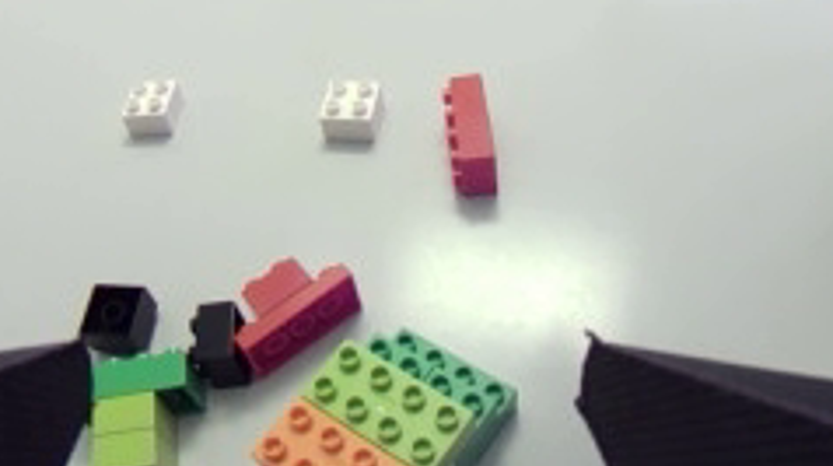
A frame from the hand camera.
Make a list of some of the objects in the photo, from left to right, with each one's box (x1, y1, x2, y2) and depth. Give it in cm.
black toy brick: [80, 284, 158, 354], 39.6 cm
green toy brick: [91, 350, 206, 413], 35.1 cm
green toy brick: [91, 392, 172, 438], 34.1 cm
white toy brick: [122, 81, 182, 140], 49.6 cm
black toy brick: [189, 301, 252, 389], 35.4 cm
red toy brick: [234, 259, 360, 375], 36.6 cm
white toy brick: [318, 81, 382, 144], 45.8 cm
red toy brick: [444, 74, 497, 196], 42.6 cm

